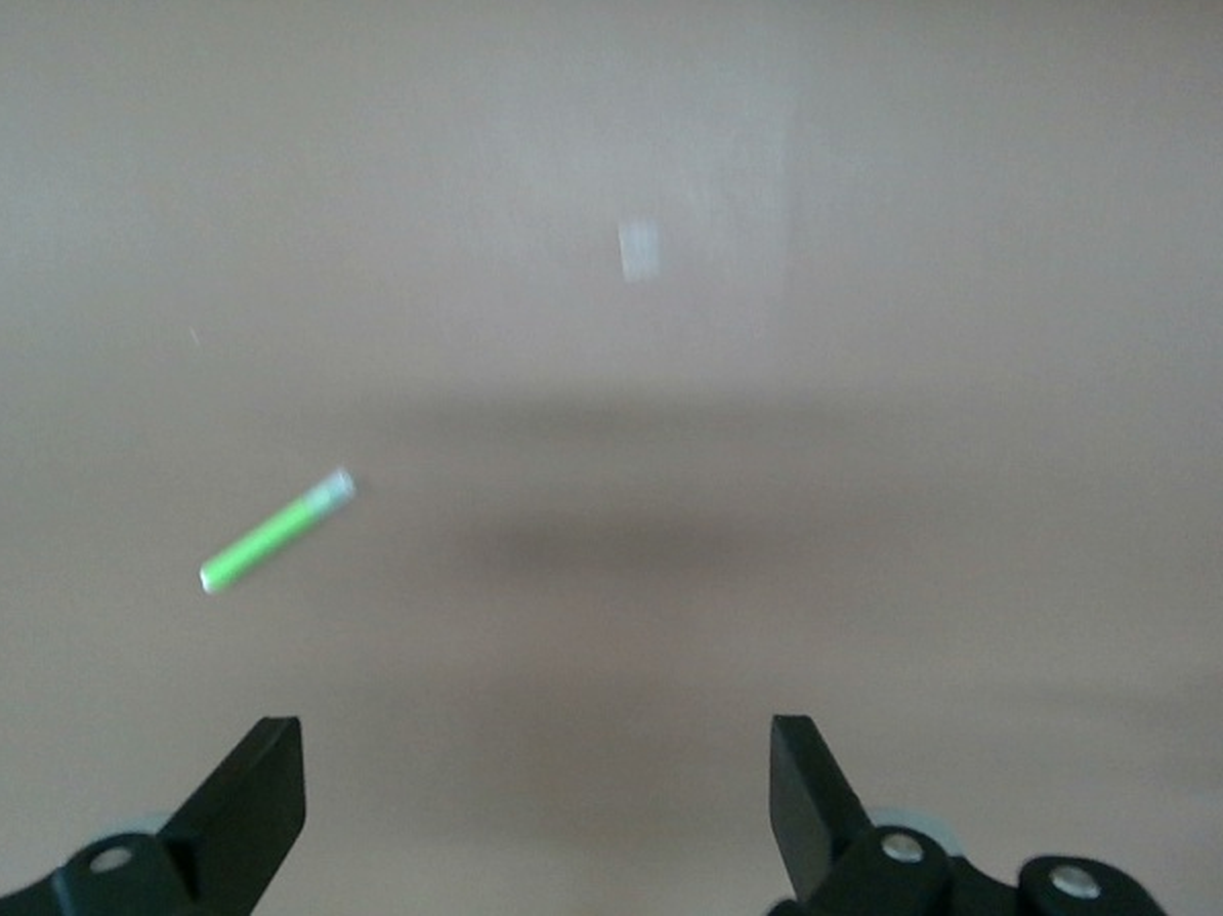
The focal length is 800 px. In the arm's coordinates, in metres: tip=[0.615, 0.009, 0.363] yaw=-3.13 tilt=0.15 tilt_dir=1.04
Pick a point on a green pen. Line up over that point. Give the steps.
Green pen: pixel (332, 490)
Spot straight below the gripper: (613, 411)
Offset right in the picture ≈ -0.190 m
Offset up in the picture ≈ -0.052 m
Picture right, in the arm's axes = (cos(yaw), sin(yaw)) = (cos(-3.13), sin(-3.13)) = (-1.000, -0.012)
Picture up, in the arm's axes = (-sin(yaw), cos(yaw)) = (0.012, -1.000)
Move = offset right * picture right + offset up * picture up = -0.190 * (-1.000, -0.012) + (-0.052) * (0.012, -1.000) = (0.189, 0.054) m
Goal = tip + move = (0.615, 0.009) + (0.189, 0.054) = (0.804, 0.063) m
Distance to move = sqrt(0.189^2 + 0.054^2) = 0.197 m
Lined up to begin with (within 0.02 m)? 0.197 >= 0.02, so no
